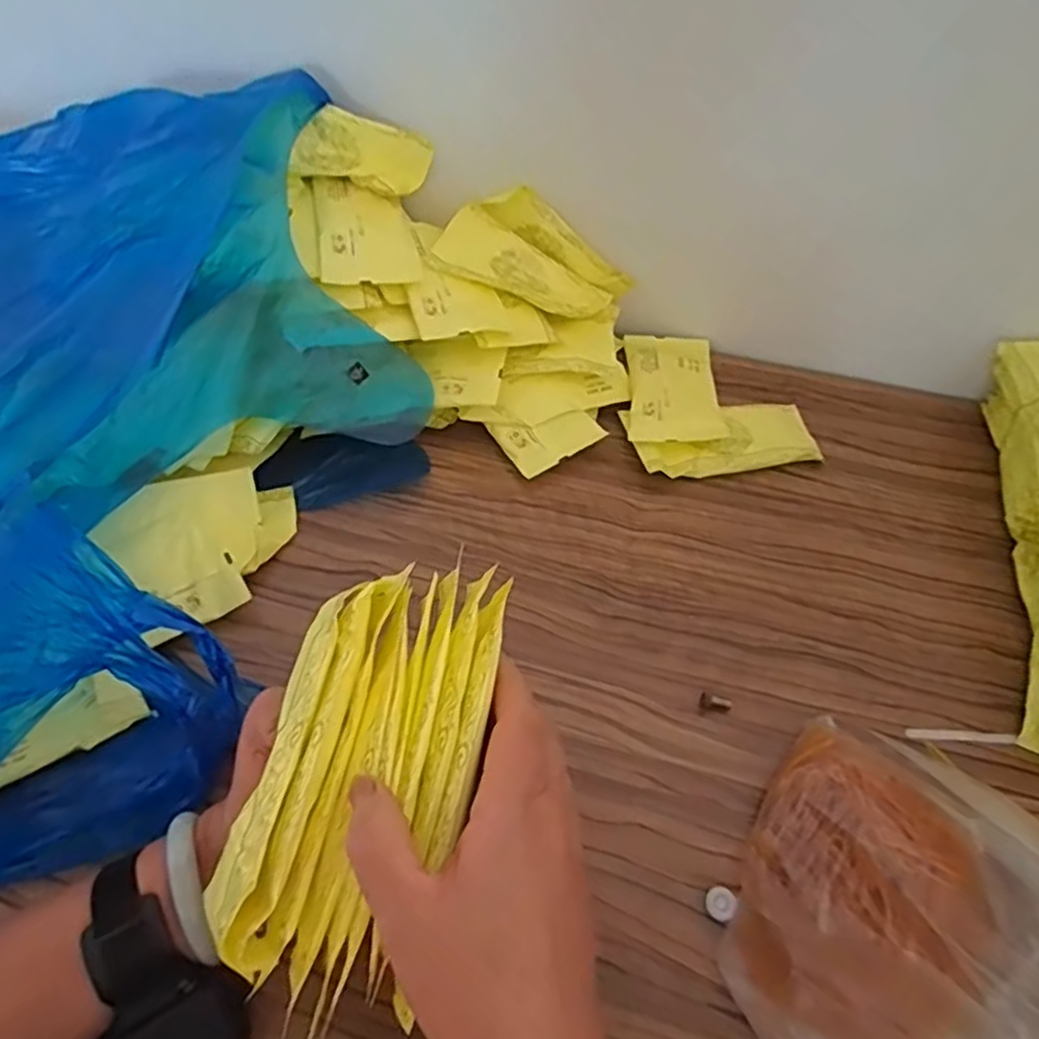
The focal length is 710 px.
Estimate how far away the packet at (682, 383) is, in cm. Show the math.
Edges: (676, 337), (677, 442)
Physical size: about 9.9 cm
Apparent size = sqrt((677 - 676)^2 + (442 - 337)^2) = 105 px
Distance from the camera = focal length * physical size / apparent size = 710 * 9.9 / 105 = 66.9 cm
